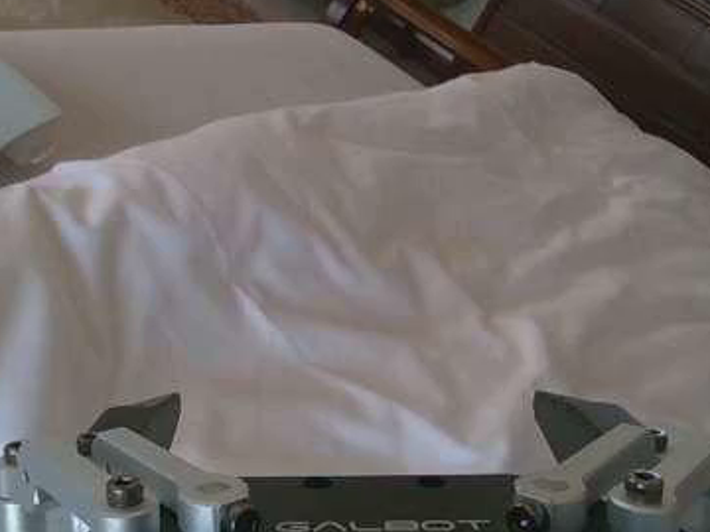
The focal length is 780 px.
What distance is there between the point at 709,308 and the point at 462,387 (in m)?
0.50

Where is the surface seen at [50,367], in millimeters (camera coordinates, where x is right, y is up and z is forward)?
(-135, -45, 339)

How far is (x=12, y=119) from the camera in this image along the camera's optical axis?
0.71 metres

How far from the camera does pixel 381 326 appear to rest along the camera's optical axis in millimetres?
544

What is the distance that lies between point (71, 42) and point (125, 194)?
70.3cm

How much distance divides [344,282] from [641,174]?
881 millimetres

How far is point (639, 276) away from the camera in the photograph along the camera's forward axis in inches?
34.14

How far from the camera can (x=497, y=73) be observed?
132.8cm

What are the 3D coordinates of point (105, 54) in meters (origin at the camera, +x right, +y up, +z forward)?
(-0.351, 0.298, 1.066)

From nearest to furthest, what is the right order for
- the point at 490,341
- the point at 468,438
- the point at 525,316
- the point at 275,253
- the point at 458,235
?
the point at 468,438
the point at 275,253
the point at 490,341
the point at 525,316
the point at 458,235

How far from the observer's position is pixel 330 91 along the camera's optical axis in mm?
1402

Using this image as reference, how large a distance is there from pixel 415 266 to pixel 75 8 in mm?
1975

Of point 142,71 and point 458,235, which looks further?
point 142,71

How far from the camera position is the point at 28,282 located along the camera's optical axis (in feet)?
1.17

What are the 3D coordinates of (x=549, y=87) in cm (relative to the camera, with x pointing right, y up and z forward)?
(36.2, 33.4, 145.6)

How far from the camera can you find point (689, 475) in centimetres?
14.6

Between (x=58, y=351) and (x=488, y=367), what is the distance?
302mm

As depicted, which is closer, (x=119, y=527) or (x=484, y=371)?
(x=119, y=527)

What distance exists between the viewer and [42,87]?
904 mm

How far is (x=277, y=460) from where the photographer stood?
0.40 metres

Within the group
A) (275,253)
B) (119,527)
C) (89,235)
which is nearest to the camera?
(119,527)

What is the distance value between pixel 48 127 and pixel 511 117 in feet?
2.12

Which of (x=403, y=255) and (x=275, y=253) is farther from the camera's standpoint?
(x=403, y=255)
